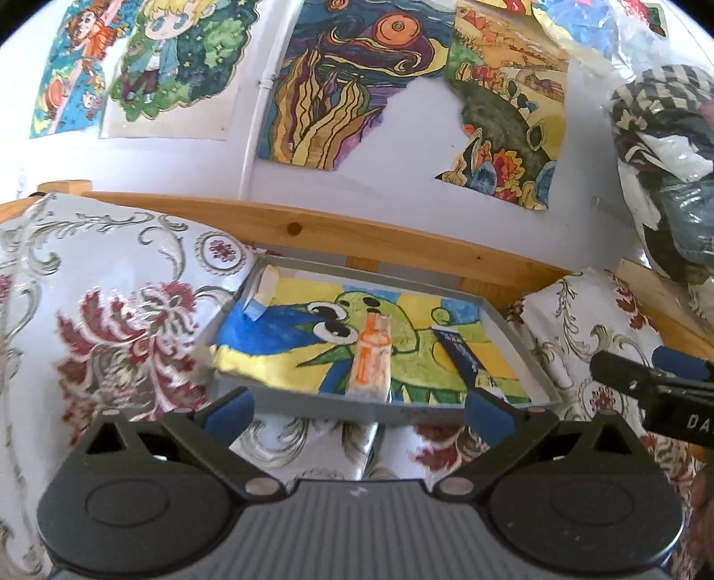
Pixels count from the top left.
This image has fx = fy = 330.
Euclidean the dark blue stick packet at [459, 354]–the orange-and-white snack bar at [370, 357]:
140 mm
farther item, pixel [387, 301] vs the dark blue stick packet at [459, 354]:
Pixel [387, 301]
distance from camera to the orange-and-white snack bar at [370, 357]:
315 mm
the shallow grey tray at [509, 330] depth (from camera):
440 mm
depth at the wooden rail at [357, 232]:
463 mm
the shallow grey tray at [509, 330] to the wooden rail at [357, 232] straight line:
260 mm
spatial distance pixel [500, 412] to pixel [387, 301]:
377 mm
